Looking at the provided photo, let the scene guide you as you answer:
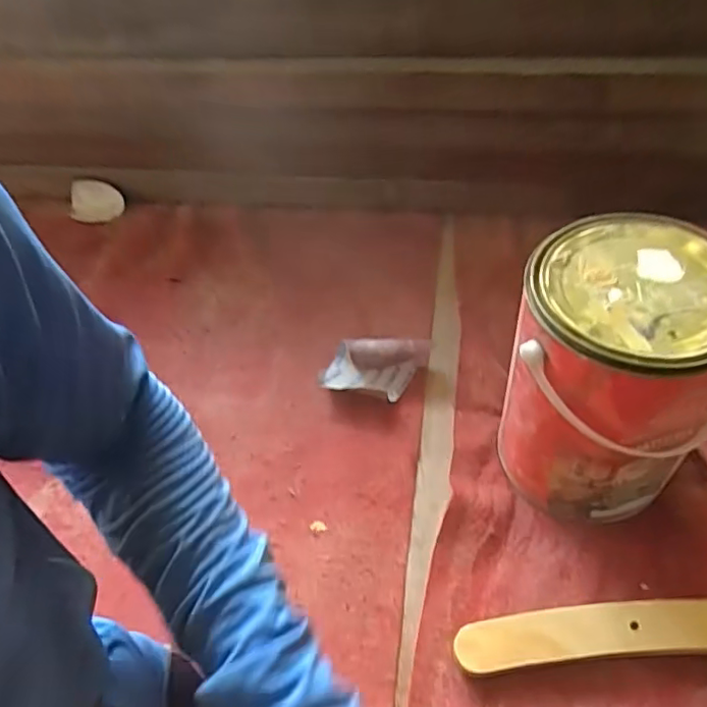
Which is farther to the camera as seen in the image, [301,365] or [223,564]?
[301,365]

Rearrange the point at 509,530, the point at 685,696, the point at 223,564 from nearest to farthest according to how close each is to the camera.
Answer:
the point at 223,564, the point at 685,696, the point at 509,530

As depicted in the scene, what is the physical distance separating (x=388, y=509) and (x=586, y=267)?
31.1 cm

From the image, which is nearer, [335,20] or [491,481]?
[491,481]

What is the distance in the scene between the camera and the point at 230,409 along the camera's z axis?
0.723 meters

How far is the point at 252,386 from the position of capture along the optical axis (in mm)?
744

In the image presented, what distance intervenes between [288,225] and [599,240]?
1.787 ft

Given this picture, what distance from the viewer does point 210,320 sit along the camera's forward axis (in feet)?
2.703

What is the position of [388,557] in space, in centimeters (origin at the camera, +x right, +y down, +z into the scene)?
(3.5, 20.3, 58.9)

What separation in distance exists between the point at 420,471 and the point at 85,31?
0.682m

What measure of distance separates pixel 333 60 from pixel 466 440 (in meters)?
0.512

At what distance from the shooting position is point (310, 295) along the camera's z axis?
2.773 feet

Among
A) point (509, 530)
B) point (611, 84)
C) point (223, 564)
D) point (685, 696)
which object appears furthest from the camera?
point (611, 84)

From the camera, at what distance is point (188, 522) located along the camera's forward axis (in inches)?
14.20

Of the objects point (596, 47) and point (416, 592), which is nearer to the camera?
point (416, 592)

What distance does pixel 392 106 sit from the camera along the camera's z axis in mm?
776

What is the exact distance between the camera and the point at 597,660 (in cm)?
51.0

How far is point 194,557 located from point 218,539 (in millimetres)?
17

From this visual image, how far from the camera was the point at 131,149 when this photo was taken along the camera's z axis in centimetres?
95.4

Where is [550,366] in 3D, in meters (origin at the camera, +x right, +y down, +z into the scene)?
(0.156, 0.010, 0.469)

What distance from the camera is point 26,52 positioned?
0.816m

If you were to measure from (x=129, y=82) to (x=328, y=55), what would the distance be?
26.1 centimetres

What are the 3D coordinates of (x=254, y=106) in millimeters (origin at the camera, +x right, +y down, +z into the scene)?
(-132, -328, 812)
